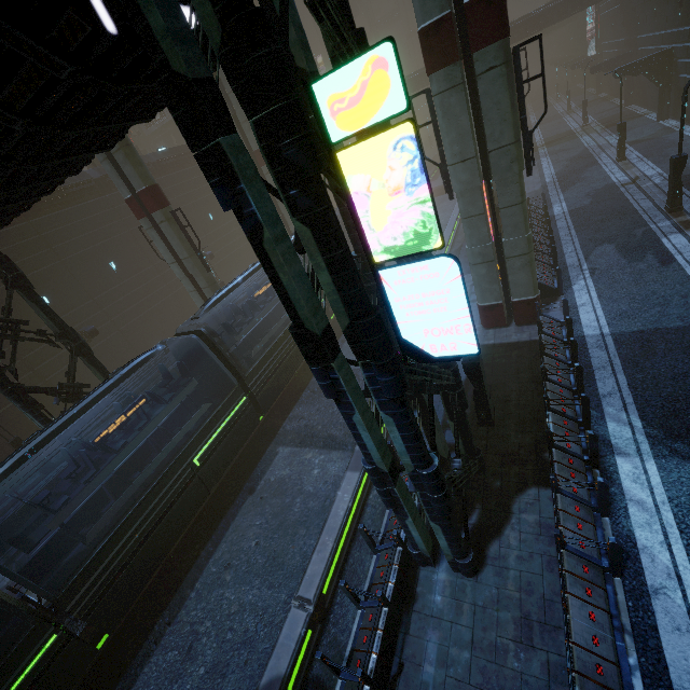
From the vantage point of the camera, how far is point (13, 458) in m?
9.00

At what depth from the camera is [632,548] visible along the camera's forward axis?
22.4ft

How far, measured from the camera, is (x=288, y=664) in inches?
305

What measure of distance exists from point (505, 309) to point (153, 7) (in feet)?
45.3

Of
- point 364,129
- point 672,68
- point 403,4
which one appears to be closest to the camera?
point 364,129

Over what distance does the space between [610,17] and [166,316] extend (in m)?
62.1

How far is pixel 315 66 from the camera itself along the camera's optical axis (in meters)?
5.30

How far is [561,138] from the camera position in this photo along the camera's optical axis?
121 feet

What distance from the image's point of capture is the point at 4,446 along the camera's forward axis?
69.1ft

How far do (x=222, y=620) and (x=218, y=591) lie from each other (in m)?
0.92

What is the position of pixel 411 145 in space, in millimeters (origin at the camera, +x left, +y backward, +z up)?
(-586, -3049, 1767)

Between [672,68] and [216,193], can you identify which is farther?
[672,68]

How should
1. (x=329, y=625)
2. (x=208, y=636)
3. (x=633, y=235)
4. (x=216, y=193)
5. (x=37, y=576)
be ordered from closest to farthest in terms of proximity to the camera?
(x=216, y=193) → (x=329, y=625) → (x=208, y=636) → (x=37, y=576) → (x=633, y=235)

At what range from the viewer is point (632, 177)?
2147 cm

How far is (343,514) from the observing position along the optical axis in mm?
10297

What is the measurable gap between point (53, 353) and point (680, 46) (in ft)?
162

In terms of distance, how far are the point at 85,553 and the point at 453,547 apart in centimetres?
1101

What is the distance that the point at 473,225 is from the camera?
1220 centimetres

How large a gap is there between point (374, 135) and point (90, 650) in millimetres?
13721

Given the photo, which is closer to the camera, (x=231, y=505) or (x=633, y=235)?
(x=231, y=505)

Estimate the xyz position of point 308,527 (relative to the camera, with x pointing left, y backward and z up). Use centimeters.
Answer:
(118, -1123, -595)

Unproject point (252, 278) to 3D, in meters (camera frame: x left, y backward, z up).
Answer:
(10.10, -37.81, 7.27)
